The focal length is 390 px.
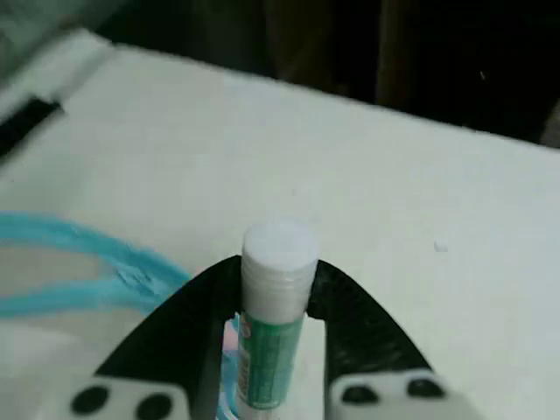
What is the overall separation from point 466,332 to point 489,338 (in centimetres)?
1.7

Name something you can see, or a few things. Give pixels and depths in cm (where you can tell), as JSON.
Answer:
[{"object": "glue stick", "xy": [272, 342]}, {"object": "pouch", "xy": [61, 263], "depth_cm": 40.1}]

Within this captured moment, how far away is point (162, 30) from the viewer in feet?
2.863

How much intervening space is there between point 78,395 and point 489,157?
44.1 centimetres

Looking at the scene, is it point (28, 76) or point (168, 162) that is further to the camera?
point (28, 76)

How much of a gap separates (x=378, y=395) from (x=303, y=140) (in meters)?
0.405

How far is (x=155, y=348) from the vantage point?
0.306ft

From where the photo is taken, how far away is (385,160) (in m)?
0.436

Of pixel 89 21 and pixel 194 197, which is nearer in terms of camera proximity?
pixel 194 197

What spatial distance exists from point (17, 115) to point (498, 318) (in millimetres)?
623

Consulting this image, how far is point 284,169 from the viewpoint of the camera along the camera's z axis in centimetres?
44.3

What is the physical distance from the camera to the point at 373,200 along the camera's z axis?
406 mm

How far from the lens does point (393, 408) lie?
0.076 m

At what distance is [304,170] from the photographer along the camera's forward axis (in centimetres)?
43.9

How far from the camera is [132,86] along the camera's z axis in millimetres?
558

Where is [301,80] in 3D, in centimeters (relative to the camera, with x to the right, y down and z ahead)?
(4.3, -44.3, 134.4)

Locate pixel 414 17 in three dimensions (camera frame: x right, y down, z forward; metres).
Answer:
(0.328, -0.505, 1.036)

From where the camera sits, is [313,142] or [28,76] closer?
[313,142]
